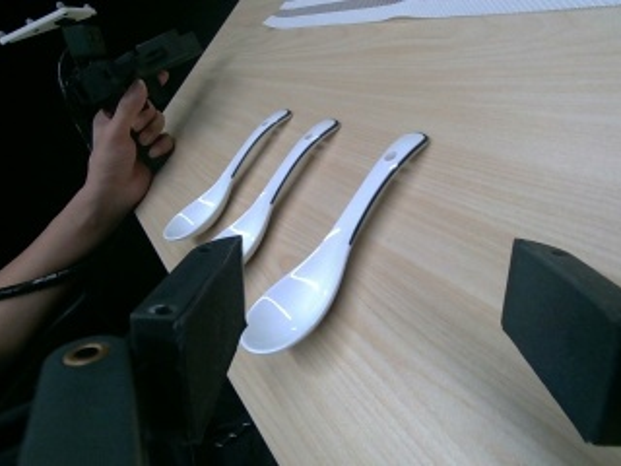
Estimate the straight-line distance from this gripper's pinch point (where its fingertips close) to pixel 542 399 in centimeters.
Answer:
7.2

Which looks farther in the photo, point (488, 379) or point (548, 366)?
point (488, 379)

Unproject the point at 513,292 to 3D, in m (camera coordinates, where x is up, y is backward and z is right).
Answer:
(-0.014, -0.096, 0.048)

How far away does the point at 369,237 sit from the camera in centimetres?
20.7

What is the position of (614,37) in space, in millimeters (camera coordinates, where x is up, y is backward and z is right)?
(79, -163, 123)

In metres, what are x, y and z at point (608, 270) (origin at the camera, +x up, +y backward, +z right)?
(-0.012, -0.127, 0.094)

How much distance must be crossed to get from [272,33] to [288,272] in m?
0.314

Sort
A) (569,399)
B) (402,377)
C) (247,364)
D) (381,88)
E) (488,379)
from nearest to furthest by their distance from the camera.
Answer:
(569,399), (488,379), (402,377), (247,364), (381,88)

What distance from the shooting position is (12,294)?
1.450 feet

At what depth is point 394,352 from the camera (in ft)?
0.550

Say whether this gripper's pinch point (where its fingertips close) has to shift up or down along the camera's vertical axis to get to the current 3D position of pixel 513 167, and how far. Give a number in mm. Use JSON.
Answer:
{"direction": "up", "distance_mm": 33}

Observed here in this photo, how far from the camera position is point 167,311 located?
0.231ft

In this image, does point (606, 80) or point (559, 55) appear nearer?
point (606, 80)

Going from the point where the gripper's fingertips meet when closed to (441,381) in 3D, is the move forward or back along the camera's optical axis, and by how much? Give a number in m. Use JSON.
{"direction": "forward", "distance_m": 0.037}

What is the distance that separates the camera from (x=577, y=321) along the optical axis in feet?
0.237

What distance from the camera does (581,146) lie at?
152 millimetres

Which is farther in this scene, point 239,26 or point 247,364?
point 239,26

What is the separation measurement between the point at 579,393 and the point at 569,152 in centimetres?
11.3

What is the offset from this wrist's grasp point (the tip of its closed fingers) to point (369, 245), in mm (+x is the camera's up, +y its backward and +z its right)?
(0, -93, 14)

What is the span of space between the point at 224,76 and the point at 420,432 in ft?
1.463

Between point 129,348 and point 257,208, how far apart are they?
206 mm

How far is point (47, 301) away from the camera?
1.494ft

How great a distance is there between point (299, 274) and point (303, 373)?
0.047m

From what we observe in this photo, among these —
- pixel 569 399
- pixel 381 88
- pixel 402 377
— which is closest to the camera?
pixel 569 399

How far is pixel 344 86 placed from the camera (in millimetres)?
293

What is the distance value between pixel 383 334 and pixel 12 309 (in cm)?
43.0

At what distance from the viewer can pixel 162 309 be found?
71 millimetres
